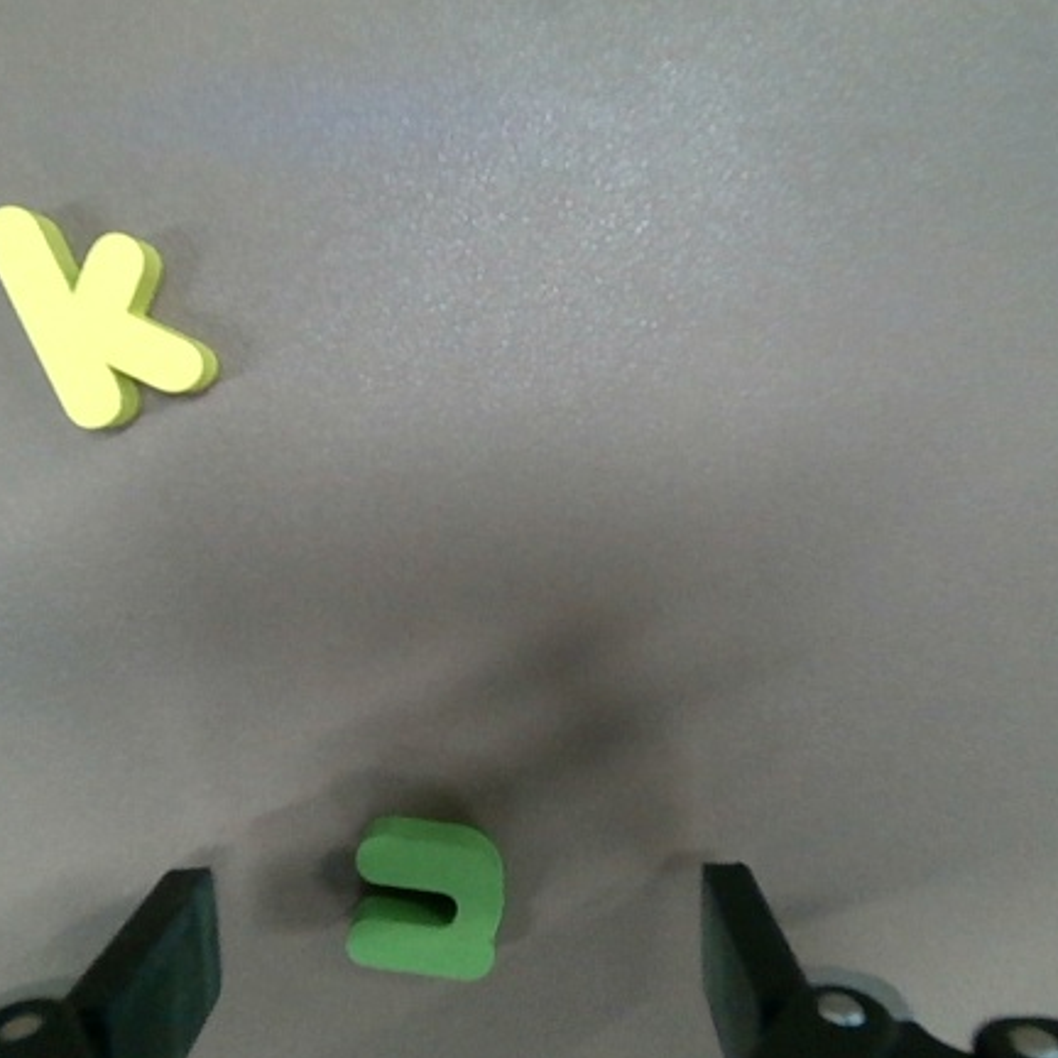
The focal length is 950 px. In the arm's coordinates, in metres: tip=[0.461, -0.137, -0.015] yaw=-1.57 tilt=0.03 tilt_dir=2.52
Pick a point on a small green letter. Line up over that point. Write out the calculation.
Small green letter: at (427, 897)
Where the gripper would land: (459, 892)
Offset right in the image ≈ -0.005 m
Offset up in the image ≈ 0.002 m
Image right, in the arm's axes = (cos(yaw), sin(yaw)) = (cos(-1.57), sin(-1.57)) = (0.001, -1.000)
Image up, in the arm's axes = (-sin(yaw), cos(yaw)) = (1.000, 0.001)
Move = offset right × image right + offset up × image up = -0.005 × (0.001, -1.000) + 0.002 × (1.000, 0.001) = (0.002, 0.005) m
Goal = tip + move = (0.461, -0.137) + (0.002, 0.005) = (0.463, -0.132) m
Length of the move = √(0.002² + 0.005²) = 0.005 m
Lined up before the move (within 0.02 m)? 0.005 < 0.02, so yes
